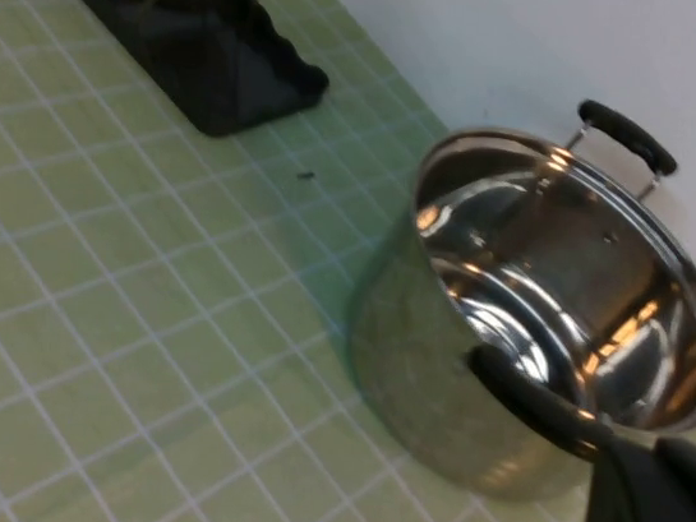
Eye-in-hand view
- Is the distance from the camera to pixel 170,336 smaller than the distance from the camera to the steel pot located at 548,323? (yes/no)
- Yes.
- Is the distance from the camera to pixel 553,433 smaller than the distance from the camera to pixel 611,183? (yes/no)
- Yes.
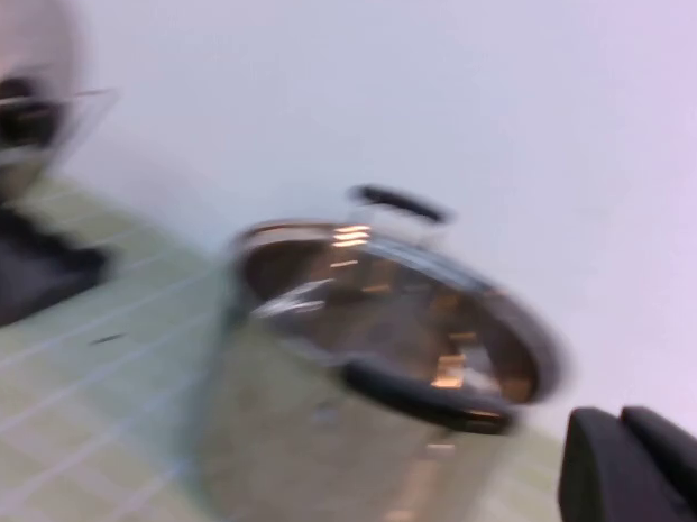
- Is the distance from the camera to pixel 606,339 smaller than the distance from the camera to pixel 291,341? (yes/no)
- No.
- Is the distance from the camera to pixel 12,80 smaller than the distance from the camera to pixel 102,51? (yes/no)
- Yes.
